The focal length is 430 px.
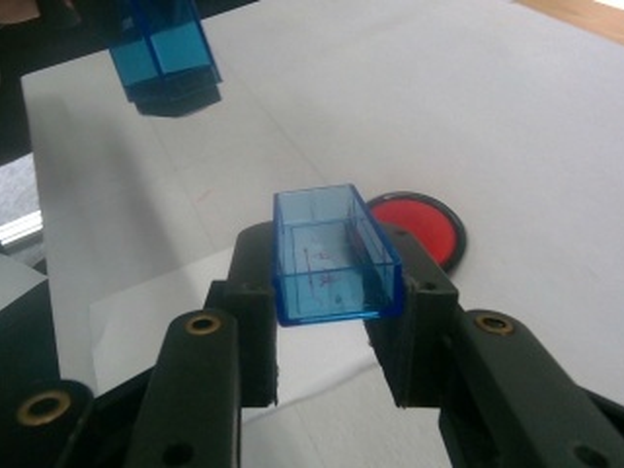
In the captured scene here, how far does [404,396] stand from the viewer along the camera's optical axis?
0.081 metres

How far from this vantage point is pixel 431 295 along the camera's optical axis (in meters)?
0.075

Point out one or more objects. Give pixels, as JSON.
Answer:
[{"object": "clear blue plastic stamp cap", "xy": [332, 256]}]

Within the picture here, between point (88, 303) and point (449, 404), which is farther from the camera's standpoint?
point (88, 303)

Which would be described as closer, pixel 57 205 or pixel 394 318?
pixel 394 318

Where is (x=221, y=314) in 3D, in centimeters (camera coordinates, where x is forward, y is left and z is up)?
(7.2, 1.6, -1.4)

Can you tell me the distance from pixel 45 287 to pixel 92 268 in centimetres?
5.5

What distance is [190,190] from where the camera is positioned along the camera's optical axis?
0.311 m

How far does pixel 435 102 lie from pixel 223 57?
0.722 ft

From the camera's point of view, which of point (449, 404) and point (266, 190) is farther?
point (266, 190)

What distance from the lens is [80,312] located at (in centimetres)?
25.0

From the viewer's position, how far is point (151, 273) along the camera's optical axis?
10.42 inches

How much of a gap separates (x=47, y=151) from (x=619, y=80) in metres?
0.479

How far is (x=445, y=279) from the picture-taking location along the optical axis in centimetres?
8.0

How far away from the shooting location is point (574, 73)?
36.5 cm

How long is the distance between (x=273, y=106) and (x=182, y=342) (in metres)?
0.331

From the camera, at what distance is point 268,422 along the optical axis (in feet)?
0.668

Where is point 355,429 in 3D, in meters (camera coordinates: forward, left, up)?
(0.199, -0.020, -0.091)
